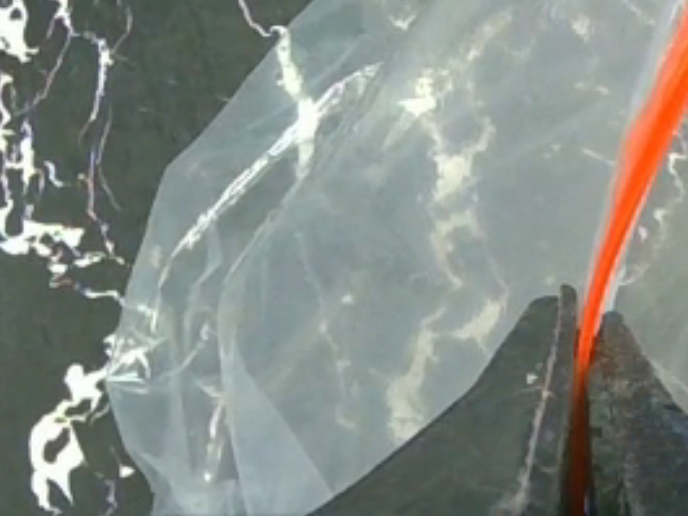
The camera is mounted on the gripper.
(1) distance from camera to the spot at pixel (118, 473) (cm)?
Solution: 35.9 cm.
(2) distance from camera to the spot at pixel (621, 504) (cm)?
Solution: 8.2 cm.
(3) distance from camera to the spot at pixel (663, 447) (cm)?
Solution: 9.3 cm.
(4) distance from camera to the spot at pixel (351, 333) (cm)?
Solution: 36.7 cm.
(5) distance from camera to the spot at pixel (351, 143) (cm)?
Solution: 37.0 cm.
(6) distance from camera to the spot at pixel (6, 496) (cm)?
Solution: 36.6 cm.
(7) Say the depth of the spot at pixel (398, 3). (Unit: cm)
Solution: 37.1 cm.
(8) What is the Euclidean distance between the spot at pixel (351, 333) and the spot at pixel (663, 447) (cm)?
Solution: 27.4 cm.
